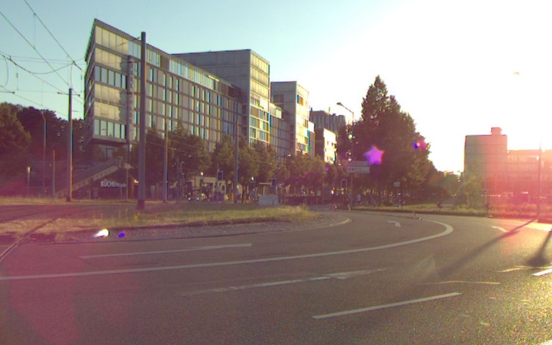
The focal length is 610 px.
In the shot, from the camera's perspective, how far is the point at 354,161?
63158 millimetres

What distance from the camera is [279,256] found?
479 inches

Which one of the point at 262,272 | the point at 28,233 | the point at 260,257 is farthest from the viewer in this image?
the point at 28,233

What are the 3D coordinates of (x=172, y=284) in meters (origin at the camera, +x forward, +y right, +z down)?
(8.67, -1.48, 1.54)

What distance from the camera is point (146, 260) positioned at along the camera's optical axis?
11.1 meters

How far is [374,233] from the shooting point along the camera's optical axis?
18.6m

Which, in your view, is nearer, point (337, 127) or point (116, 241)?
point (116, 241)

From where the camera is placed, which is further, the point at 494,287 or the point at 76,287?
the point at 494,287

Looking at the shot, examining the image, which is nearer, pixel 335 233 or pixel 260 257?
pixel 260 257

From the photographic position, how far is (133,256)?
37.5ft

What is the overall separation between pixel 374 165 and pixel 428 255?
58.8m

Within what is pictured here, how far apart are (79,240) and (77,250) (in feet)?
6.46

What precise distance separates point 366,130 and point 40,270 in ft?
206

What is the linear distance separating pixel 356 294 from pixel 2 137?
230 ft

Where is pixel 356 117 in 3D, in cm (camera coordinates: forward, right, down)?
(7163, 934, -610)

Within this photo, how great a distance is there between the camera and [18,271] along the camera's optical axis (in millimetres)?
9334

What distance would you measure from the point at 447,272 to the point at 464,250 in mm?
4100

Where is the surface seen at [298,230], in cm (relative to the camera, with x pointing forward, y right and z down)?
(1898, 69, 171)

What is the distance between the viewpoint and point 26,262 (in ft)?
33.7

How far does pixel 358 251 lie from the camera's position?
13.5 metres

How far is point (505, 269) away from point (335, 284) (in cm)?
400

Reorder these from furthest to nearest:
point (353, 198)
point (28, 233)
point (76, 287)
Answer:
point (353, 198), point (28, 233), point (76, 287)

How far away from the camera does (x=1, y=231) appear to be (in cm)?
1475
